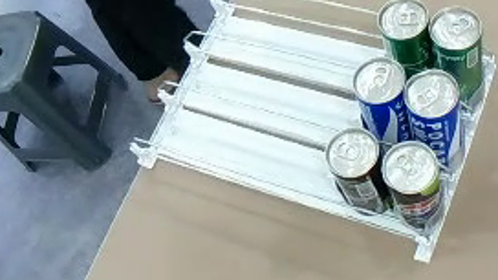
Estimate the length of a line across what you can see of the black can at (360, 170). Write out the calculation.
Actual size ≈ 4.2 cm
Edges: (335, 175), (380, 168)
Apparent size = sqrt((380 - 335)^2 + (175 - 168)^2) = 46 px
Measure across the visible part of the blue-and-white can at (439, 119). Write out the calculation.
Actual size ≈ 4.7 cm
Edges: (410, 122), (460, 118)
Apparent size = sqrt((460 - 410)^2 + (122 - 118)^2) = 50 px
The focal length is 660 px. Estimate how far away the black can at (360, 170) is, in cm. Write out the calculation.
Depth = focal length * actual size / apparent size = 660 * 4.2 / 46 = 60.3 cm
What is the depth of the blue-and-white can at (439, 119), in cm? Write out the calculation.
Depth = focal length * actual size / apparent size = 660 * 4.7 / 50 = 62.0 cm
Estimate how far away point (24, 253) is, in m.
1.82
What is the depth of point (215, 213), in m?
0.76
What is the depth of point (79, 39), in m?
2.13
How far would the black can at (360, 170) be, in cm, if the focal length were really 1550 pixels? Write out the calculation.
Depth = focal length * actual size / apparent size = 1550 * 4.2 / 46 = 141.5 cm
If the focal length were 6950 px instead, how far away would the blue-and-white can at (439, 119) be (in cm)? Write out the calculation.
Depth = focal length * actual size / apparent size = 6950 * 4.7 / 50 = 653.3 cm
